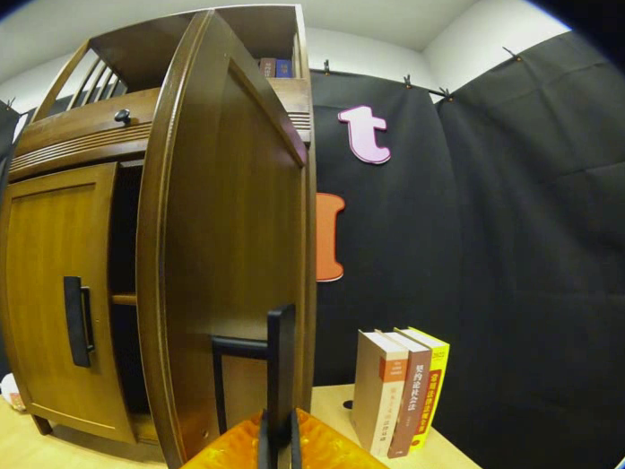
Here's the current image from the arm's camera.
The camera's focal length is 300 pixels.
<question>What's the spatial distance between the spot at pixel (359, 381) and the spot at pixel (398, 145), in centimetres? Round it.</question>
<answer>96 cm.</answer>
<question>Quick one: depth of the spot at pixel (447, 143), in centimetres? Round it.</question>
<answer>113 cm.</answer>
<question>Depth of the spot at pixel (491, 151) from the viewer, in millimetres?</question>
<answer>919 mm.</answer>
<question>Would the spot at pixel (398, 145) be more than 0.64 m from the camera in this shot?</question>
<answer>Yes.</answer>
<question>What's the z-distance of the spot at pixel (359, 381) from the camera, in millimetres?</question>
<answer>554 mm.</answer>
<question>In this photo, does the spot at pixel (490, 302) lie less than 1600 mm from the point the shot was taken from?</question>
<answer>Yes.</answer>
